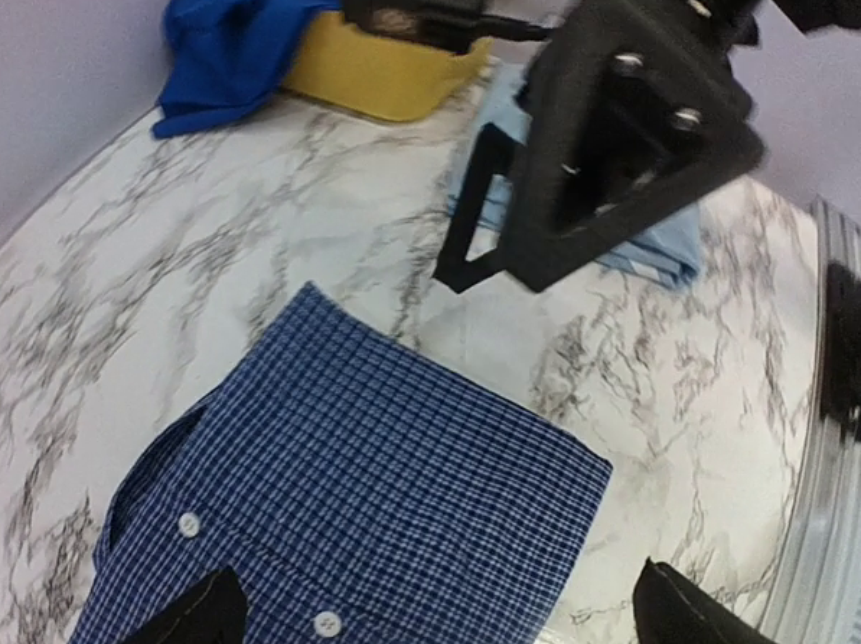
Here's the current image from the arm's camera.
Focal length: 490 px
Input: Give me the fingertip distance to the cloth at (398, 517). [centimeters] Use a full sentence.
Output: The cloth at (398, 517) lies roughly 14.8 centimeters from the fingertips.
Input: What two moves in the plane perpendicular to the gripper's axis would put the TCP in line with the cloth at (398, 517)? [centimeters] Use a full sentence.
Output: The in-plane displacement from the gripper axis to the cloth at (398, 517) amounts to 1.9 centimeters left and 8.9 centimeters down.
